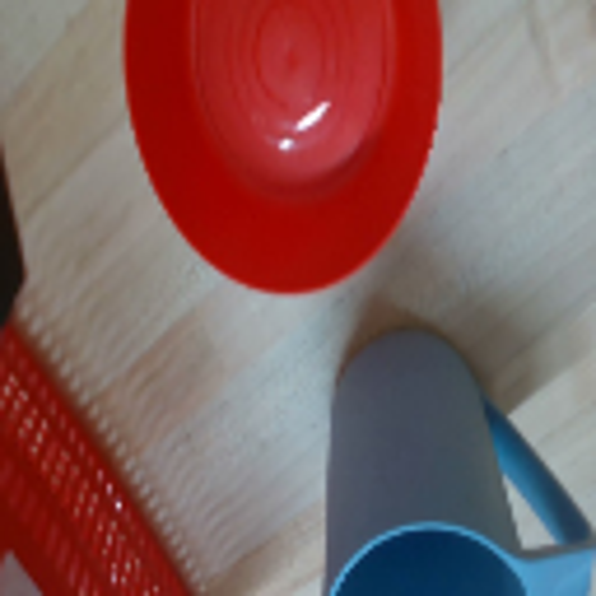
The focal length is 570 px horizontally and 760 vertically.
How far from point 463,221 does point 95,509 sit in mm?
219

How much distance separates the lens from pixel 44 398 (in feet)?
0.966

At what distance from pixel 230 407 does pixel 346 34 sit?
147 millimetres

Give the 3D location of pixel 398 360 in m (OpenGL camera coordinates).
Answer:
(0.043, -0.021, -0.250)

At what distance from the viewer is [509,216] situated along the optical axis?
253 millimetres

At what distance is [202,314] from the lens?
0.280m

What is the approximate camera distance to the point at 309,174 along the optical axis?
252mm

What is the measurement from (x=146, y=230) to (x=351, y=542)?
0.473 ft

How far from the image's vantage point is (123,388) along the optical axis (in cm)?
29.9

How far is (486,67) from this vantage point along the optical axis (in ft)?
0.773

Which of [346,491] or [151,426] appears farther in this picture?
[151,426]

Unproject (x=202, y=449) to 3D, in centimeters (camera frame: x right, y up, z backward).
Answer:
(-5.1, -6.1, -30.6)

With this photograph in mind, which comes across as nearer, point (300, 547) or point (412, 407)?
point (412, 407)

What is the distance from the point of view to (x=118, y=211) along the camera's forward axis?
26.7 centimetres

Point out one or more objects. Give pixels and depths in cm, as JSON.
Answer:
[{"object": "mug", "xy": [444, 477], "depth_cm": 19.8}, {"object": "bowl", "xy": [286, 128], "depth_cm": 25.1}]

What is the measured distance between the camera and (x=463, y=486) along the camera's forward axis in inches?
7.73
